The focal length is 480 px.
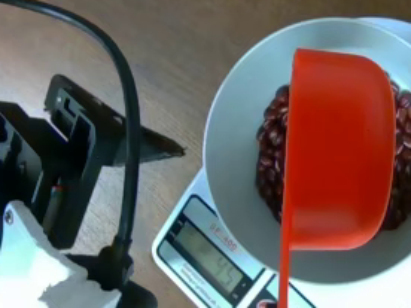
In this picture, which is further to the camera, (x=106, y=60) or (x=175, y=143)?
(x=106, y=60)

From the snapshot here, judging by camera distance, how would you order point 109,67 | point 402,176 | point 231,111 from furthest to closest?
point 109,67, point 231,111, point 402,176

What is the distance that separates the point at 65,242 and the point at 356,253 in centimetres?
14.4

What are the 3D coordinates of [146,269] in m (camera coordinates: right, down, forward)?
(-0.041, 0.085, 0.361)

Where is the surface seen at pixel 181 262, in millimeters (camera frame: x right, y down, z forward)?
(-15, 73, 327)

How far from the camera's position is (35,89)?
0.419 metres

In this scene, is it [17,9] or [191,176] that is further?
[17,9]

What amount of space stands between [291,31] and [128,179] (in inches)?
3.85

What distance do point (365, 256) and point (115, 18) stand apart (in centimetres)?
26.2

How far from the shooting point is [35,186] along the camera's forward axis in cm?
23.6

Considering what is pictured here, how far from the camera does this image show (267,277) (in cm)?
29.2

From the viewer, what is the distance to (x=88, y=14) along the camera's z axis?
0.395m

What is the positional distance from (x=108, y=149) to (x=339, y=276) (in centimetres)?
12.4

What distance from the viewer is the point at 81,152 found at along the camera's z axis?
0.817 feet

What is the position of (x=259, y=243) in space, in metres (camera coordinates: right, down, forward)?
(0.027, 0.044, 0.236)

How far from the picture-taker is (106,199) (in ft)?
1.252

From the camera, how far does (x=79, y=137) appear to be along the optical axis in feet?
0.818

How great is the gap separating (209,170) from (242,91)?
43 mm

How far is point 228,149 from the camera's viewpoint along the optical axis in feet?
0.829

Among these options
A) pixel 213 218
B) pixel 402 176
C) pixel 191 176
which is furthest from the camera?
pixel 191 176

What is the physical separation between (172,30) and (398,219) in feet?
0.703

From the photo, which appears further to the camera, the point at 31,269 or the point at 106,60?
the point at 106,60

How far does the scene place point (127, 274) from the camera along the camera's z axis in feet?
0.729
